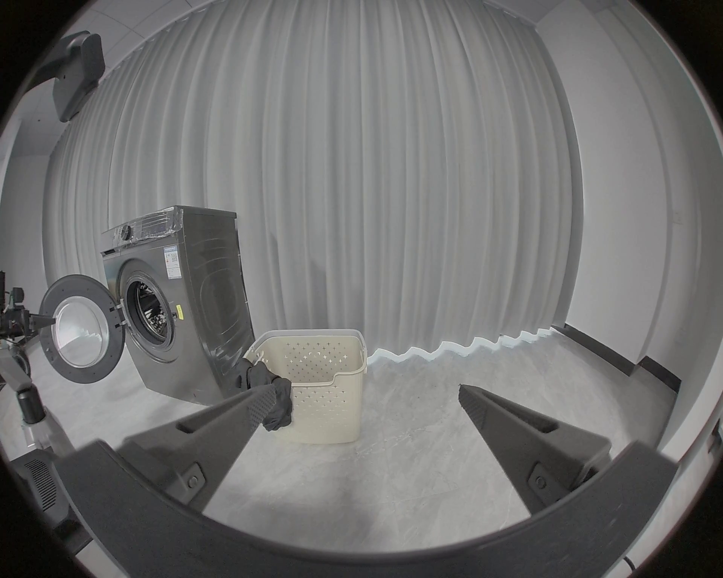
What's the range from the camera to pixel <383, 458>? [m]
Its depth is about 0.531 m.

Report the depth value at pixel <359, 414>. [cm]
55.9 cm, roughly.

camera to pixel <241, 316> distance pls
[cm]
Maybe 88.3 cm.

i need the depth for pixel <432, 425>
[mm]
Looks like 646 mm.

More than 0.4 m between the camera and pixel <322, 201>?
yes

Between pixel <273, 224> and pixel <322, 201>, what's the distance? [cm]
That's roughly 26.5 cm.

